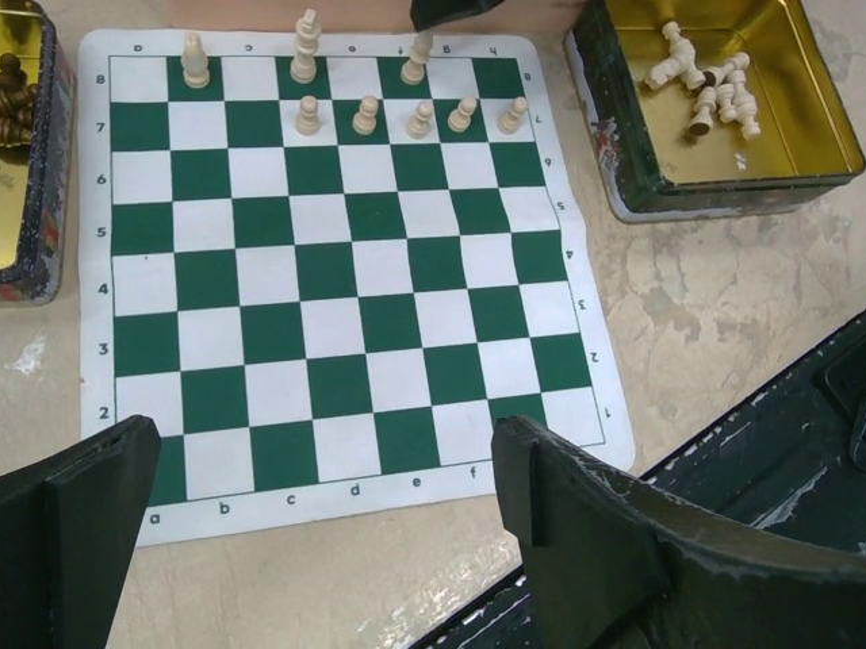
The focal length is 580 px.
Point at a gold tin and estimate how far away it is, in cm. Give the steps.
Pixel: (723, 161)
Edges: (588, 113), (839, 96)
Span in pixels = √((839 − 588)² + (113 − 96)²) = 252 px
Actual span ≈ 18.3 cm
Distance from the camera = focal length × actual span ÷ span in pixels = 580 × 18.3 ÷ 252 = 42.1 cm
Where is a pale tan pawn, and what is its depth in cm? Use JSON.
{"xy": [463, 111], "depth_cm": 40.0}
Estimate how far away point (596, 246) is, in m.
0.413
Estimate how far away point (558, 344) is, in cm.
38.6
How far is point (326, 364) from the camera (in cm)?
35.5
